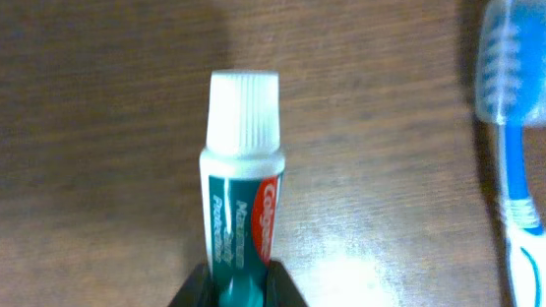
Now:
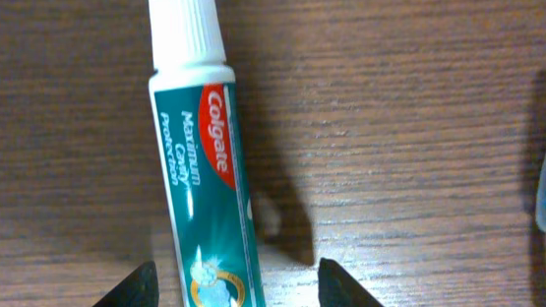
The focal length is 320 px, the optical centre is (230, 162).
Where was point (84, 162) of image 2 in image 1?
[17, 96]
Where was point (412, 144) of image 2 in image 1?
[344, 43]
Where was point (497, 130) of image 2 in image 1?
[428, 20]
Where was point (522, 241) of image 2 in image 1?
[465, 134]
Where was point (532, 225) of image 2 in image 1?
[473, 117]
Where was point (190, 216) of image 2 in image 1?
moved
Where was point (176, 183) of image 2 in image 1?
moved
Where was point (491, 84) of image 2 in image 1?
out of view
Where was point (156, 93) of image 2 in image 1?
moved
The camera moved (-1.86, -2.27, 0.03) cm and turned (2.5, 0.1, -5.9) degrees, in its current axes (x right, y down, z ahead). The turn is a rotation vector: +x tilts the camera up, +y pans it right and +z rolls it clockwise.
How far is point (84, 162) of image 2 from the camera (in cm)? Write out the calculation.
In image 1: (17, 96)
Lens distortion: small
Corrected for the turn = (17, 96) rotated by (-2.5, -0.1, 5.9) degrees = (25, 89)
Shift in y = 89 - 162 = -73 px
Pixels from centre = 89 - 162 = -73 px
Depth = (focal length × move down - pixels from centre × move ahead) / shift = (320 × (-2.27) - (-73) × 0.03) / (-73) = (-726.4 - (-2.19)) / (-73) = -724.21 / (-73) = 9.9 cm
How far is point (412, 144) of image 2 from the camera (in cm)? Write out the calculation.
In image 1: (344, 43)
Lens distortion: small
Corrected for the turn = (344, 43) rotated by (-2.5, -0.1, 5.9) degrees = (352, 71)
Shift in y = 71 - 144 = -73 px
Pixels from centre = 71 - 162 = -91 px
Depth = (focal length × move down - pixels from centre × move ahead) / shift = (320 × (-2.27) - (-91) × 0.03) / (-73) = (-726.4 - (-2.73)) / (-73) = -723.67 / (-73) = 9.9 cm
